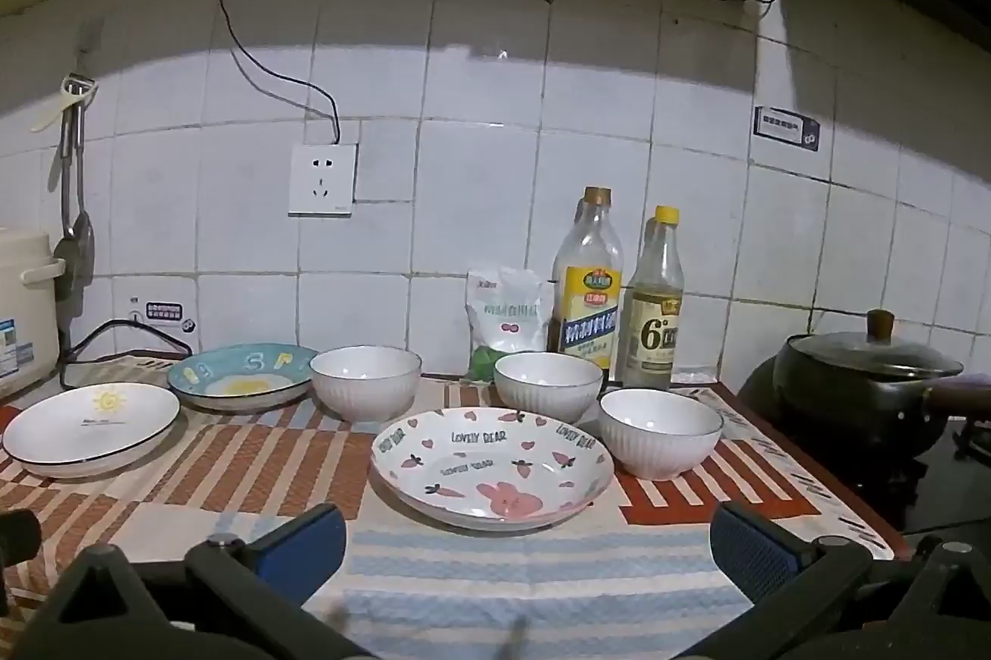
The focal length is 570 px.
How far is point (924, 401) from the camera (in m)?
0.518
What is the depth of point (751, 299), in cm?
79.5
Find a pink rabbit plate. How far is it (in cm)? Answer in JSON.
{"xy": [493, 469], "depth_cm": 49.7}
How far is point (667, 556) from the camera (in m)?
0.394
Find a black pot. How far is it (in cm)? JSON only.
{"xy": [882, 391], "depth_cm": 56.0}
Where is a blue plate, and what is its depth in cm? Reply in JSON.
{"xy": [261, 373], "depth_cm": 67.4}
